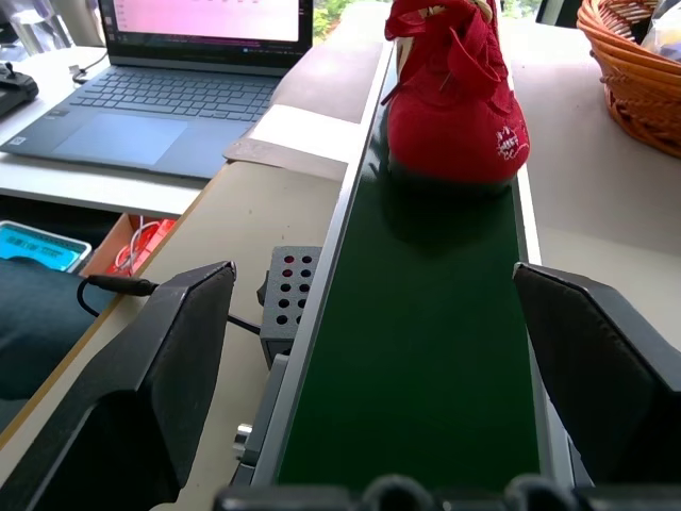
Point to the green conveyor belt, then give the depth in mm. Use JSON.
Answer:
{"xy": [425, 350], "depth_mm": 140}

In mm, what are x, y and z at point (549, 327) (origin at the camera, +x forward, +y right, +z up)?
(86, 43, -14)

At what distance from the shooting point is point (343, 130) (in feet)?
1.211

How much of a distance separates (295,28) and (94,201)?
0.356m

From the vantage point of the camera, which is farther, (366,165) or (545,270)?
(366,165)

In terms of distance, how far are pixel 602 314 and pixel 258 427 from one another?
0.100m

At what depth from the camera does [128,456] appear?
6.2 centimetres

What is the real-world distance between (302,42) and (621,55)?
1.335 feet

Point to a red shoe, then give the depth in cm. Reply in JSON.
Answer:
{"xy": [453, 100], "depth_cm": 19.9}

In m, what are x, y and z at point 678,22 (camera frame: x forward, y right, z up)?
(0.356, 0.291, 0.203)

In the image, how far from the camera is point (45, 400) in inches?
8.11

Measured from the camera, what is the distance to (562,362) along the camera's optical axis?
0.081 metres

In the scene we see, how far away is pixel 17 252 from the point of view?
0.912 metres

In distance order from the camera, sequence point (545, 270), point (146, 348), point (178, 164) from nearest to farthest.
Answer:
1. point (146, 348)
2. point (545, 270)
3. point (178, 164)

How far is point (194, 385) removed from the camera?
74 millimetres

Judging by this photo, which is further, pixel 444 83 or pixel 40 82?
pixel 40 82

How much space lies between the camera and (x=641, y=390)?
6.2 centimetres

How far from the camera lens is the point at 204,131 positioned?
512 millimetres

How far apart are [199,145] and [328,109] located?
0.602ft
